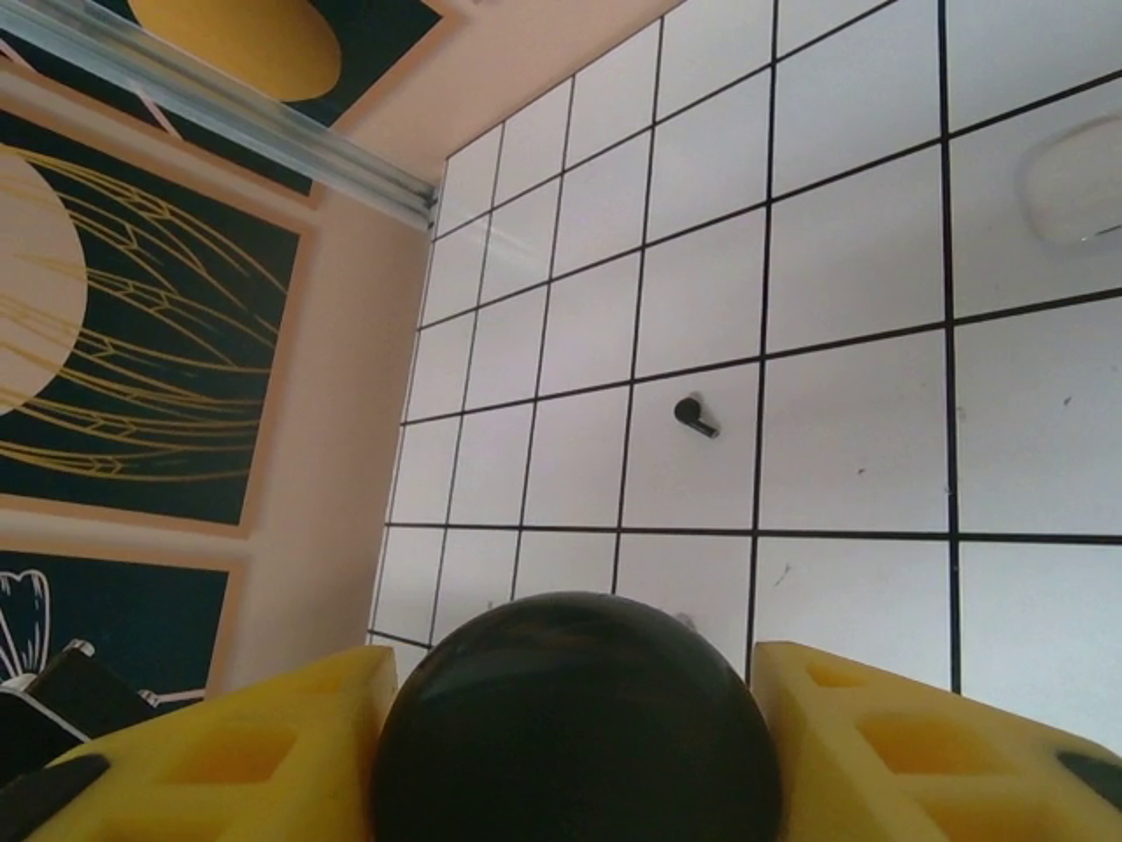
(1) In photo terms, if a rope tied to the tile located at 854,416 is pulled leftwards, does the tile located at 854,416 move away from the centre or toward the centre?
Solution: toward the centre
(2) If one sentence says the tile located at 854,416 is not left of centre and another says the tile located at 854,416 is not right of centre, which sentence is correct, the first or the second?
Solution: the first
